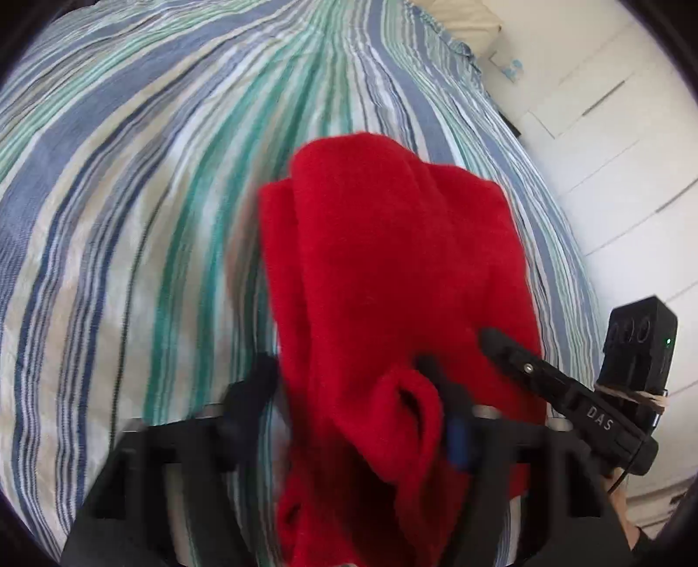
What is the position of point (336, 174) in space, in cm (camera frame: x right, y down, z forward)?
(-0.4, -5.1, 10.9)

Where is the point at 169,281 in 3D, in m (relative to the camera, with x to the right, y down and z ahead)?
(-0.074, -0.004, 0.097)

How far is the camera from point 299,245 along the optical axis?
0.345ft

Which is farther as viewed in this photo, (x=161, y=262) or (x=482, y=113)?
(x=482, y=113)

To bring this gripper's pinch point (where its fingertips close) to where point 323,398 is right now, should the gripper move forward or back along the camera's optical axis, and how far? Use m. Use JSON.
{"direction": "back", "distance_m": 0.043}

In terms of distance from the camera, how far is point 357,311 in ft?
0.299

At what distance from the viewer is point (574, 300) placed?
1.117ft

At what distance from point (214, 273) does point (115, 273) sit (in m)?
0.048

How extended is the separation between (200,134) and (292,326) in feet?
0.440

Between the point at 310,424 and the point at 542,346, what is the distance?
0.246m

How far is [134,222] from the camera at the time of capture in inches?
3.78

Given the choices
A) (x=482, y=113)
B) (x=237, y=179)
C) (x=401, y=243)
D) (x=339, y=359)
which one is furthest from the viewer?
(x=482, y=113)

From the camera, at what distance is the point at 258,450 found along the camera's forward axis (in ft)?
0.291

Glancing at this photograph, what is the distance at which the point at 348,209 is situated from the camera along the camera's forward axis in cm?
10.3

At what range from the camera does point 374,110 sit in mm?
234

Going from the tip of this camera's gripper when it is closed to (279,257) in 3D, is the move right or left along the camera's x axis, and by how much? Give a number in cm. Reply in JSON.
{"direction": "left", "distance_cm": 2.7}

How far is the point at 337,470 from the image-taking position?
8.0 centimetres

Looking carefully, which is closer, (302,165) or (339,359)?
(339,359)

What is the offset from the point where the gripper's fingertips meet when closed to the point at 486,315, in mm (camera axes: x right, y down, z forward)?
(80, -21, 7)

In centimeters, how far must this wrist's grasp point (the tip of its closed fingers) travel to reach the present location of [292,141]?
14.4

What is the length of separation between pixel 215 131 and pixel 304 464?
0.615ft

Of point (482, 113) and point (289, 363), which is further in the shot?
point (482, 113)

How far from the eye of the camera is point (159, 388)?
0.080m

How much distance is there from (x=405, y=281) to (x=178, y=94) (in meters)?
0.212

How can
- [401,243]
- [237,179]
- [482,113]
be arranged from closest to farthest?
1. [401,243]
2. [237,179]
3. [482,113]

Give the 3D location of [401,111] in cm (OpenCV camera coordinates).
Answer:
(6.7, -21.3, 26.3)

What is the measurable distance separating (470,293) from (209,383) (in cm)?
13.2
